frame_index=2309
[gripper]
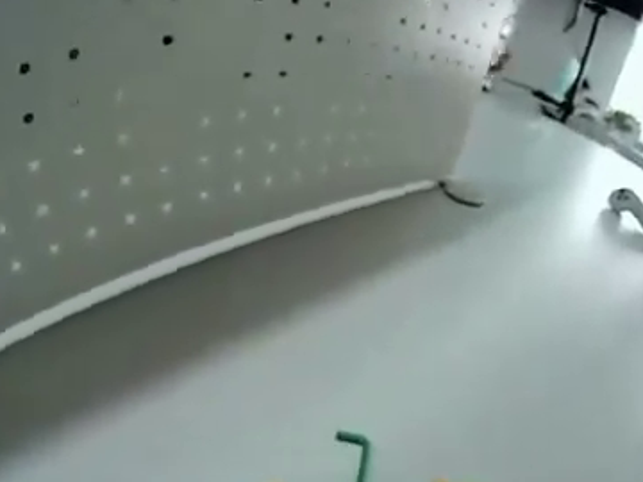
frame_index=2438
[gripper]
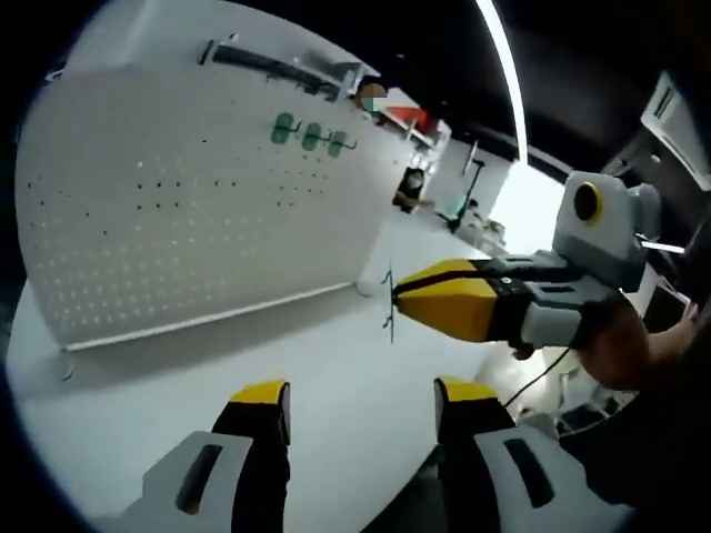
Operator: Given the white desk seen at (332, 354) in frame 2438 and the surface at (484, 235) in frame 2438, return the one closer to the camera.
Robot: The white desk seen at (332, 354) in frame 2438
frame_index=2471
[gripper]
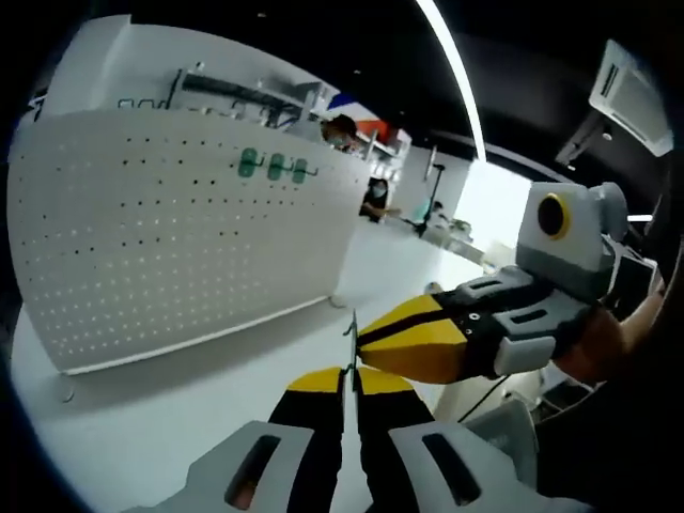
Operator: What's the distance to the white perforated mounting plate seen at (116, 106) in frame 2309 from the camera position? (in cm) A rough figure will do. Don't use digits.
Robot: Seventeen centimetres
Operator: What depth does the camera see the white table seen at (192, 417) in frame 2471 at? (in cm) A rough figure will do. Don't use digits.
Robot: Twenty-one centimetres
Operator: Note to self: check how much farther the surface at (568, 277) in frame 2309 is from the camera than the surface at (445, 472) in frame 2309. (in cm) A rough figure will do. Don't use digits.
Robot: Seventeen centimetres
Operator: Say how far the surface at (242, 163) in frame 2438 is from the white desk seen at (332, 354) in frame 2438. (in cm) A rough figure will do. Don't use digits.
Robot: Thirty-three centimetres
